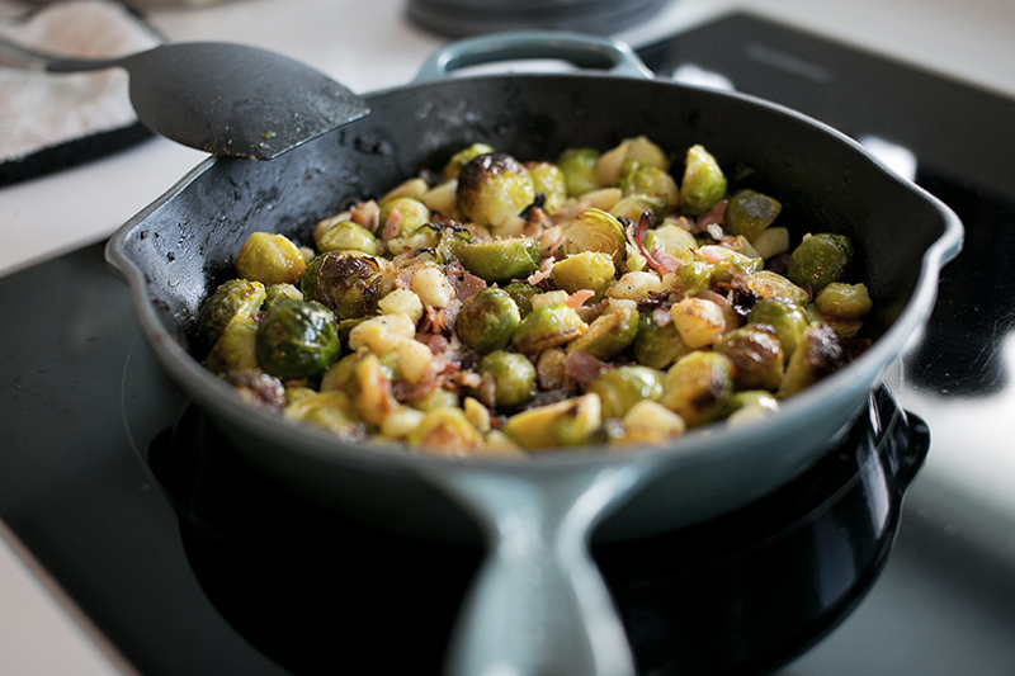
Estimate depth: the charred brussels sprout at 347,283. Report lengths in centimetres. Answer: approximately 47.2 cm
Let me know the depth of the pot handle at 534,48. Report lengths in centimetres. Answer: approximately 55.3 cm
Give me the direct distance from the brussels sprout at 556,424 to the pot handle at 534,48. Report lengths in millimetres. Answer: approximately 226 mm
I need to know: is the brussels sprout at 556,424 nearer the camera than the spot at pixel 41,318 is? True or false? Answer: true
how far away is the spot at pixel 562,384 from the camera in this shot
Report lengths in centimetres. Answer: approximately 44.0 cm
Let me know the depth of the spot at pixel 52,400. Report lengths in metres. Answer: approximately 0.463 m
